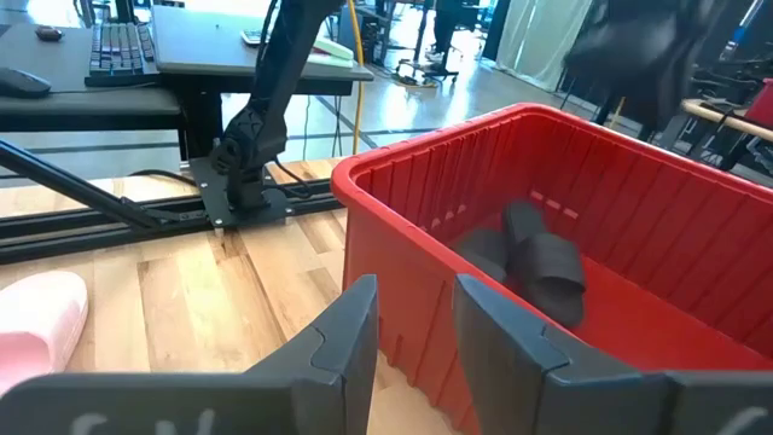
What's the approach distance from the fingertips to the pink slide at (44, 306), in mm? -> Around 223 mm to go.
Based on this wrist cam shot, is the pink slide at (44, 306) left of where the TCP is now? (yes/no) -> Yes.
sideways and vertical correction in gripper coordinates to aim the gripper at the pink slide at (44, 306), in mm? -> Shift 339 mm left and 154 mm down.
